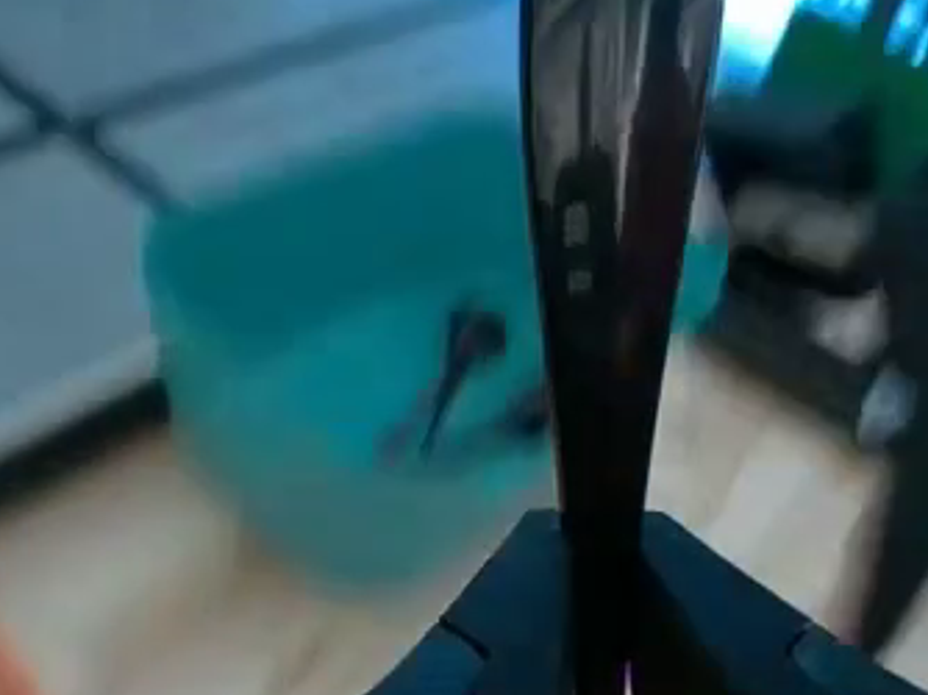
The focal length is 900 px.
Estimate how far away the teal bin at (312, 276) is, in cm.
43.6
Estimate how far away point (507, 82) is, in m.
2.550
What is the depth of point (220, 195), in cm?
39.6
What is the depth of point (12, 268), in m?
1.567
